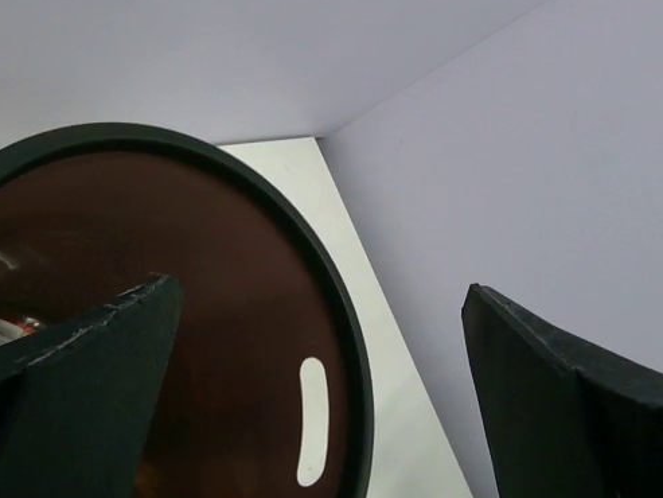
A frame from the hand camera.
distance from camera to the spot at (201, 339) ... 30 cm
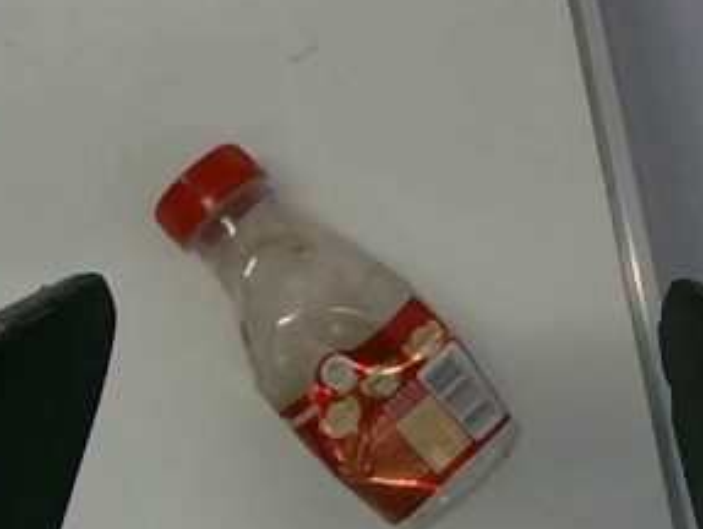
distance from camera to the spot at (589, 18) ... 42 cm
